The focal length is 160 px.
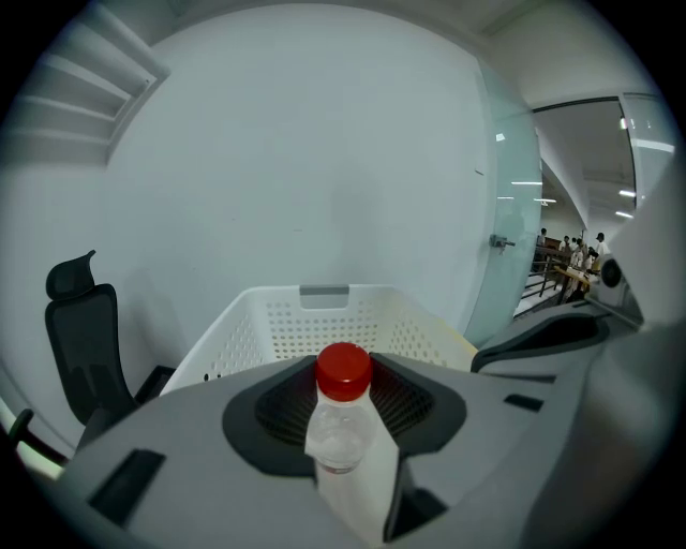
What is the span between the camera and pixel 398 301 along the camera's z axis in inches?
10.11

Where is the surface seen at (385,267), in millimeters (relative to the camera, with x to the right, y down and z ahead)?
(212, -42, 795)

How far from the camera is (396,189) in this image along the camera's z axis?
67.4 cm

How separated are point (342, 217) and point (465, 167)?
79.1cm

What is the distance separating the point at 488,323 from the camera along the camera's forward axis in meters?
1.053

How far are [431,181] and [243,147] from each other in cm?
87.1

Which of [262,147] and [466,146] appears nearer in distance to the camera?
[262,147]

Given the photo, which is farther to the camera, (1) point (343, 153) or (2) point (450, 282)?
(2) point (450, 282)

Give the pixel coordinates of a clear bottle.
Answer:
(341,430)

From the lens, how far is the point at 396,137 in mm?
588

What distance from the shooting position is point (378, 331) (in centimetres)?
29.0

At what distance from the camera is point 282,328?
25.9 centimetres

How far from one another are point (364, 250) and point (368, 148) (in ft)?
1.508

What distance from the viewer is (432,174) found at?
2.218 feet

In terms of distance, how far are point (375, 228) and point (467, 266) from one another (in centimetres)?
71.9

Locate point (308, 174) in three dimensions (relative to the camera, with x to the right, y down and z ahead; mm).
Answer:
(-142, -414, 587)

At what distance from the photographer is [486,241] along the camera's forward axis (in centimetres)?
86.1

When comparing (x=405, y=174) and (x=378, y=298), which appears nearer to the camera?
(x=378, y=298)
